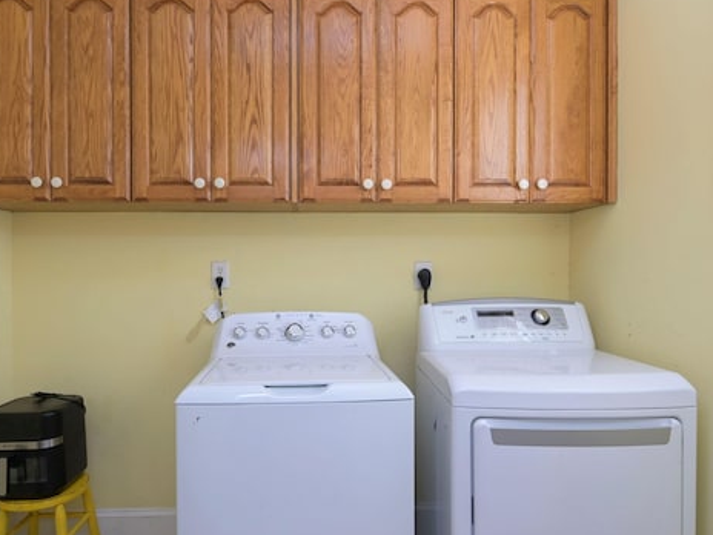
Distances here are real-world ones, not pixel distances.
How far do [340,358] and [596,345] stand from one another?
1.04 metres

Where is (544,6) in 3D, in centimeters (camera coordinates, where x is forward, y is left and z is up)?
(172, -67, 93)

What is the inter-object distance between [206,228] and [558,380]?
4.69 feet

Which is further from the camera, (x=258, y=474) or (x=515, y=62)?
(x=515, y=62)

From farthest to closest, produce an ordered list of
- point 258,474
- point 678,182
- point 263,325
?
point 263,325
point 678,182
point 258,474

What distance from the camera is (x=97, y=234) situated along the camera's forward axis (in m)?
1.86

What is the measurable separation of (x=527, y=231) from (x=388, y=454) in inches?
50.0

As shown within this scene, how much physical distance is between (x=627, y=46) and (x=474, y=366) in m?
1.26

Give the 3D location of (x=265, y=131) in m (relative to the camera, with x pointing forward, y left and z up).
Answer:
(1.60, 0.33, 0.48)

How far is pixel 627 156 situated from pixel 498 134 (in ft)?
1.48

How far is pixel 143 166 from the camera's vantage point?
1.55 metres

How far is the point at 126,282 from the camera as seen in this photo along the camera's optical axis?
6.11 feet

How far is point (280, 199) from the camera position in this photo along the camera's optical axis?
1619mm

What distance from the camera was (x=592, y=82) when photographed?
1.74 metres

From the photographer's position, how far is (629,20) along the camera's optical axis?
1.69 m

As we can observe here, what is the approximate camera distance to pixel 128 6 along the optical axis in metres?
1.55

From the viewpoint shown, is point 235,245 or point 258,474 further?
point 235,245

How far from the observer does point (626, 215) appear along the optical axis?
1.72m

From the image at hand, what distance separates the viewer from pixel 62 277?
1831 millimetres

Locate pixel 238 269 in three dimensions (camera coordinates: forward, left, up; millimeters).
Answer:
(1921, 510, -12)

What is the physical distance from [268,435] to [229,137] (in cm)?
102

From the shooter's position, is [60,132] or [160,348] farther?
[160,348]

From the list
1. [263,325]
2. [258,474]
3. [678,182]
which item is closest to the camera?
[258,474]
